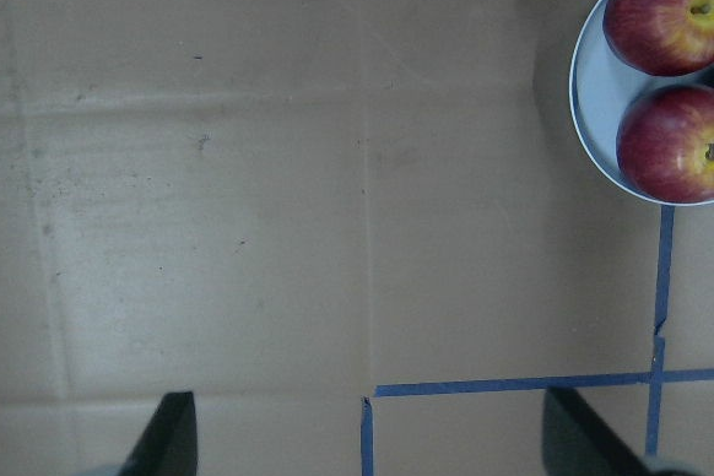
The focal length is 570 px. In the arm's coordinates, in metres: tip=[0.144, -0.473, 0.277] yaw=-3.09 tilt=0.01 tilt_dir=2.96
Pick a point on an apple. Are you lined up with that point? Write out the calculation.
Apple: at (658, 20)
Spot straight below the gripper: (337, 236)
Offset right in the picture ≈ 0.195 m
Offset up in the picture ≈ 0.141 m
Picture right, in the arm's axes = (cos(yaw), sin(yaw)) = (cos(-3.09), sin(-3.09)) = (-0.999, -0.052)
Picture up, in the arm's axes = (-sin(yaw), cos(yaw)) = (0.052, -0.999)
Move = offset right · picture right + offset up · picture up = 0.195 · (-0.999, -0.052) + 0.141 · (0.052, -0.999) = (-0.187, -0.151) m
Target = tip + move = (0.144, -0.473) + (-0.187, -0.151) = (-0.043, -0.624) m
Length of the move = √((-0.187)² + (-0.151)²) = 0.240 m
Lined up (within 0.02 m)? 0.240 ≥ 0.02, so no
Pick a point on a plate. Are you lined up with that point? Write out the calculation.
Plate: at (604, 86)
Spot straight below the gripper: (337, 236)
Offset right in the picture ≈ 0.194 m
Offset up in the picture ≈ 0.107 m
Picture right, in the arm's axes = (cos(yaw), sin(yaw)) = (cos(-3.09), sin(-3.09)) = (-0.999, -0.052)
Picture up, in the arm's axes = (-sin(yaw), cos(yaw)) = (0.052, -0.999)
Move = offset right · picture right + offset up · picture up = 0.194 · (-0.999, -0.052) + 0.107 · (0.052, -0.999) = (-0.188, -0.117) m
Target = tip + move = (0.144, -0.473) + (-0.188, -0.117) = (-0.044, -0.590) m
Length of the move = √((-0.188)² + (-0.117)²) = 0.221 m
Lined up (within 0.02 m)? 0.221 ≥ 0.02, so no
